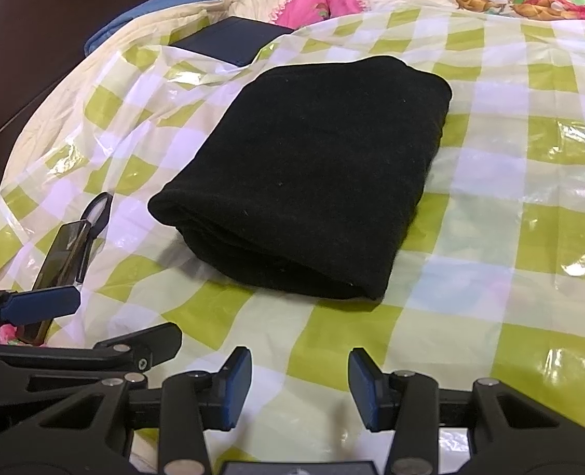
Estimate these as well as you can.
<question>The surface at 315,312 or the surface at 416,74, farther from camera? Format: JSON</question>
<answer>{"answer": "surface at 416,74"}</answer>
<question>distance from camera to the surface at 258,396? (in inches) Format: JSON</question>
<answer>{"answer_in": 8.4}</answer>
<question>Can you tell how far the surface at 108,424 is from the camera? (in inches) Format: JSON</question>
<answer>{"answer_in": 2.5}</answer>
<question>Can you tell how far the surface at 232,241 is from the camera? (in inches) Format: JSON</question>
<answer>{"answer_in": 11.0}</answer>
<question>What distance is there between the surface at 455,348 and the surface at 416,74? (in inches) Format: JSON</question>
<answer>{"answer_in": 10.3}</answer>
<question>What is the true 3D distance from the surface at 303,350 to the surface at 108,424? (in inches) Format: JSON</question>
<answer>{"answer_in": 6.6}</answer>
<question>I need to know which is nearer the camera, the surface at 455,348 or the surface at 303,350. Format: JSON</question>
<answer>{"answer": "surface at 455,348"}</answer>
